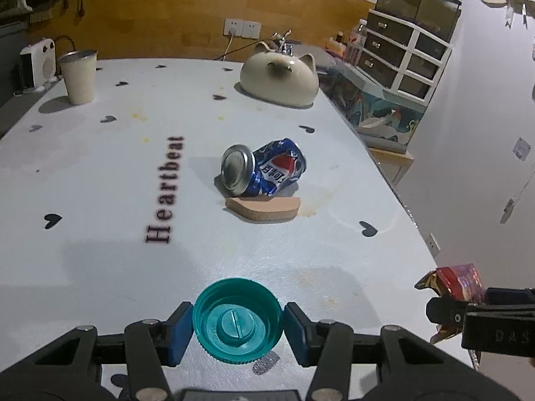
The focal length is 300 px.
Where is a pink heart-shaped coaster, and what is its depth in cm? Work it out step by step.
Position in the image: (264, 208)
Edges: (230, 210), (299, 208)
Span in pixels = √((299 − 230)² + (210 − 208)²) = 69 px
Actual span ≈ 8.1 cm
Depth = focal length × actual span ÷ span in pixels = 300 × 8.1 ÷ 69 = 35.2 cm
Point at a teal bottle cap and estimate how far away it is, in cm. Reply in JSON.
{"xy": [238, 320], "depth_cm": 14.4}
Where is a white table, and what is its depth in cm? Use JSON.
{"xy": [81, 188], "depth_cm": 33.8}
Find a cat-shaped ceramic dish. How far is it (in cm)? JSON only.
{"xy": [279, 76], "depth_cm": 53.8}
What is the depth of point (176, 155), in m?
0.407
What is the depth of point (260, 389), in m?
0.217
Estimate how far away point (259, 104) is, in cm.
56.8
